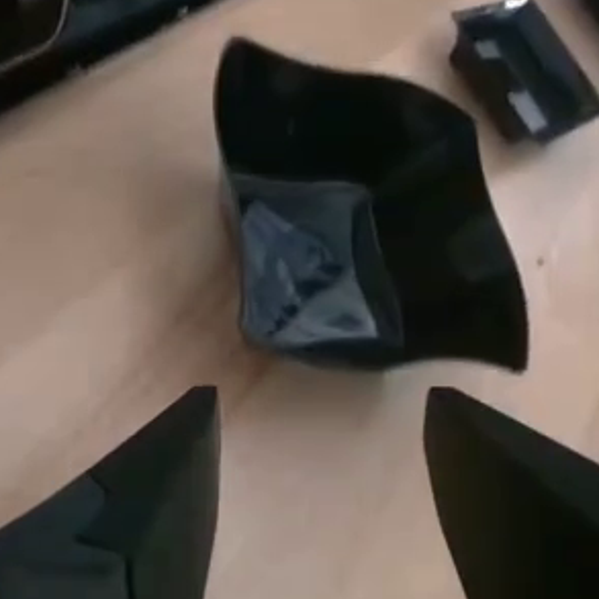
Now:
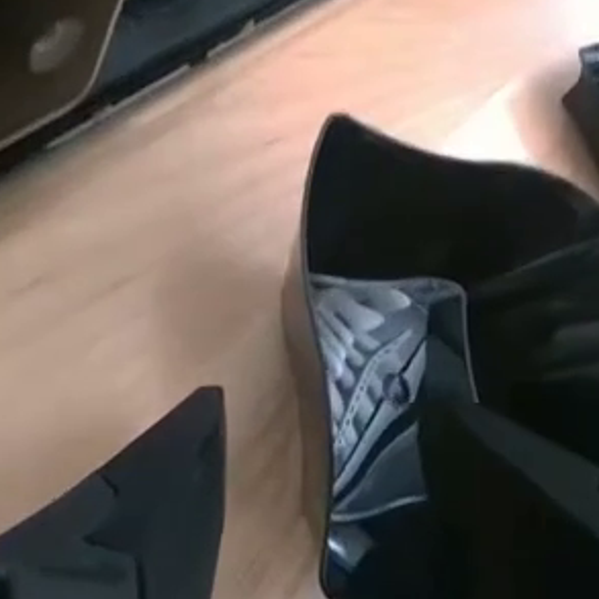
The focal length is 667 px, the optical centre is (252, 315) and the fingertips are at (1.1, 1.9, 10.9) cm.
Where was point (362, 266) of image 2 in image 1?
[279, 170]
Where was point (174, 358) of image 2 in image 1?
[137, 235]
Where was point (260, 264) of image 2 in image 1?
[201, 171]
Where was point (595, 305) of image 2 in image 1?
[470, 199]
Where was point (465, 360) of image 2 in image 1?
[377, 254]
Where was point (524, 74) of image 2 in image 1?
[416, 38]
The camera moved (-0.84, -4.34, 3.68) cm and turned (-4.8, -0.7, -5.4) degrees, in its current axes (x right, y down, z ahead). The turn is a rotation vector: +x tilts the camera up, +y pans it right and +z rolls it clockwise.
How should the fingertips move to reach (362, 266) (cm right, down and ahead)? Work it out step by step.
In image 1: (279, 170)
Lens distortion: small
Corrected for the turn = (279, 170) rotated by (4.8, 0.7, 5.4) degrees = (304, 114)
Parallax in y = 114 - 266 = -152 px
Pixels from centre = 114 - 315 = -201 px
Depth = (focal length * move down - pixels from centre * move ahead) / parallax = (667 * (-4.34) - (-201) * 3.68) / (-152) = (-2894.78 - (-739.68)) / (-152) = -2155.1 / (-152) = 14.2 cm
Right of the camera = (x - centre x) * depth / focal length = (362 - 252) * 14.2 / 667 = 2.3 cm
Down from the camera = (y - centre y) * depth / focal length = (266 - 315) * 14.2 / 667 = -1.0 cm
Offset = (right, down, depth) - fingertips = (2.3, -1.0, 14.2) - (1.1, 1.9, 10.9) = (1.2, -2.9, 3.3) cm
Is that point where the fingertips would close? no
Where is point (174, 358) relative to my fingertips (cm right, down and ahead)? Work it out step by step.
In image 1: (137, 235)
Lens distortion: small
Corrected for the turn = (137, 235) rotated by (4.8, 0.7, 5.4) degrees = (155, 168)
Parallax in y = 168 - 358 = -190 px
Pixels from centre = 168 - 315 = -147 px
Depth = (focal length * move down - pixels from centre * move ahead) / parallax = (667 * (-4.34) - (-147) * 3.68) / (-190) = (-2894.78 - (-540.96)) / (-190) = -2353.82 / (-190) = 12.4 cm
Right of the camera = (x - centre x) * depth / focal length = (174 - 252) * 12.4 / 667 = -1.5 cm
Down from the camera = (y - centre y) * depth / focal length = (358 - 315) * 12.4 / 667 = 0.8 cm
Offset = (right, down, depth) - fingertips = (-1.5, 0.8, 12.4) - (1.1, 1.9, 10.9) = (-2.6, -1.1, 1.5) cm
Is that point where the fingertips would close? no
